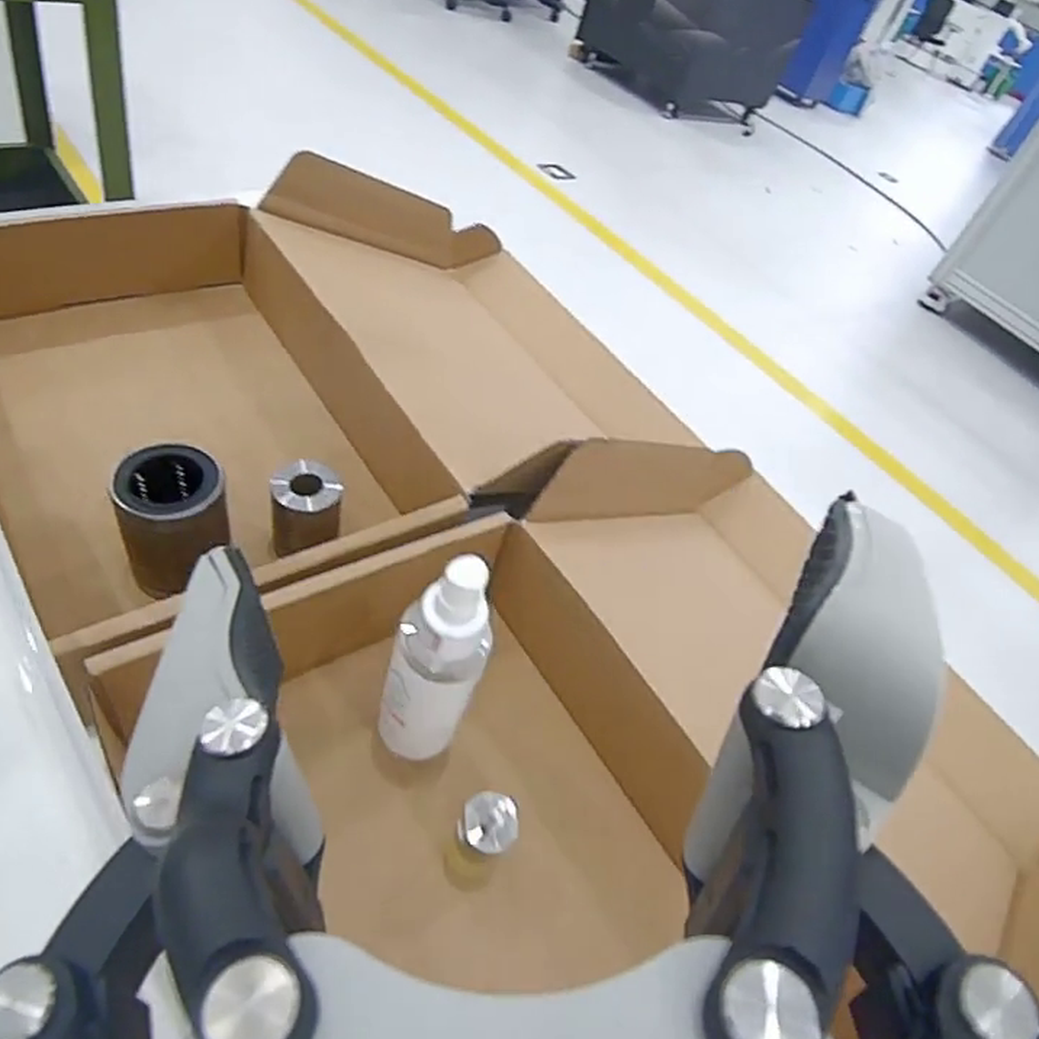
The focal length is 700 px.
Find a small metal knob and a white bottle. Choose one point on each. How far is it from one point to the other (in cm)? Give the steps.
Small metal knob: at (488, 822), depth ≈ 29.3 cm
White bottle: at (436, 668), depth ≈ 28.3 cm
Offset across the image ≈ 7.1 cm
Depth offset = 29.3 - 28.3 = 1.0 cm
Straight-line distance = sqrt(offset across the image^2 + depth offset^2) = sqrt(7.1^2 + 1.0^2) = 7.2 cm
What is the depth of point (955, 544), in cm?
166.7
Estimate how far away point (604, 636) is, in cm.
35.5
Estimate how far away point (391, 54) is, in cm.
274.7
